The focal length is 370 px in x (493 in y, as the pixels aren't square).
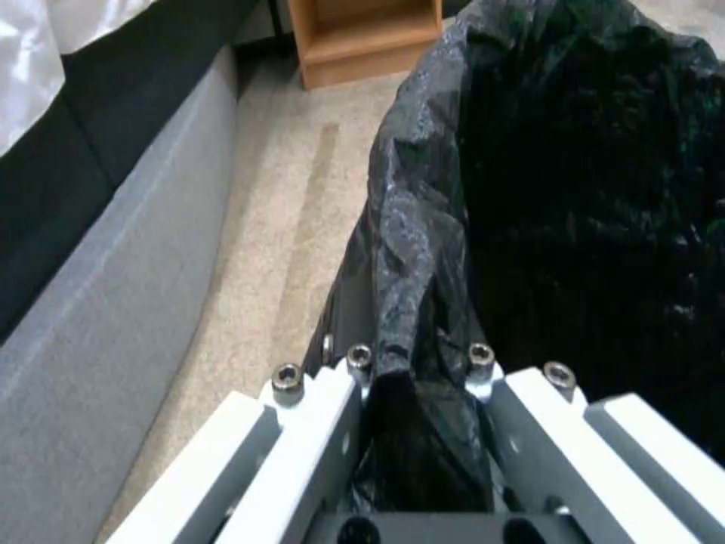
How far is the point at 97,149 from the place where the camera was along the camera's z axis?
1.419 ft

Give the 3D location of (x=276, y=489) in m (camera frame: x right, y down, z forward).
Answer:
(-0.015, 0.029, 0.065)

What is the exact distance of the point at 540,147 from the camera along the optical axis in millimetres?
180

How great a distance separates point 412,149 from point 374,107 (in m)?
0.86

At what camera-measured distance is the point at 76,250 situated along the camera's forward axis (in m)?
0.40

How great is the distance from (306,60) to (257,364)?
30.00 inches

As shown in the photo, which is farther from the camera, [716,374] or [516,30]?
[716,374]

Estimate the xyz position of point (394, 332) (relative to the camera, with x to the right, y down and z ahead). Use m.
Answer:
(0.008, 0.011, 0.090)

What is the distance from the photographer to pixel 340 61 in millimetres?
1037

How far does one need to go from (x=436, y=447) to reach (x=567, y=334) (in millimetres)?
171

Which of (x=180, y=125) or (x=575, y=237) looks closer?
(x=575, y=237)

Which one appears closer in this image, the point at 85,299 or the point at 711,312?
the point at 711,312

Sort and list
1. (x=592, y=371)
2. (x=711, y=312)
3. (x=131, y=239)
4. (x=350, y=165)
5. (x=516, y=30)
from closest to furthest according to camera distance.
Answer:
(x=516, y=30) → (x=711, y=312) → (x=592, y=371) → (x=131, y=239) → (x=350, y=165)

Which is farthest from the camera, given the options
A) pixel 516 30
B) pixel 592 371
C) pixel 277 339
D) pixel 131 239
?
pixel 277 339

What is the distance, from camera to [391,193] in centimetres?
11.2

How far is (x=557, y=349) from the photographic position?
0.732 feet

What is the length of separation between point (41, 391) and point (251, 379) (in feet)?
0.72

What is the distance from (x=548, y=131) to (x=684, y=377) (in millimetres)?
129

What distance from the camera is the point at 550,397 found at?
0.262ft

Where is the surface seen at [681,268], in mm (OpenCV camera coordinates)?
(162, -1, 185)

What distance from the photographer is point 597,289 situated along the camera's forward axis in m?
0.20

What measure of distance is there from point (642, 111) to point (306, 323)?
0.44m

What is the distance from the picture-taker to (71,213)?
1.292 ft
